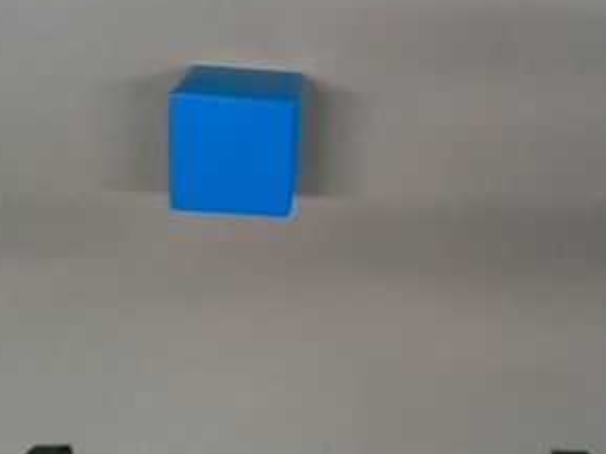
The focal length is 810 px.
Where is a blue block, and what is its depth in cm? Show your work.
Position in the image: (232, 113)
Opposite edges: (169, 136), (296, 145)
Size in the image = sqrt((296 - 169)^2 + (145 - 136)^2) = 127 px
True size: about 4.9 cm
Depth = focal length * true size / size in the image = 810 * 4.9 / 127 = 31.3 cm
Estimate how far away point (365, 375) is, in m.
0.41
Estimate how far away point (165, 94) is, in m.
0.36
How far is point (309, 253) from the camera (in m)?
0.39
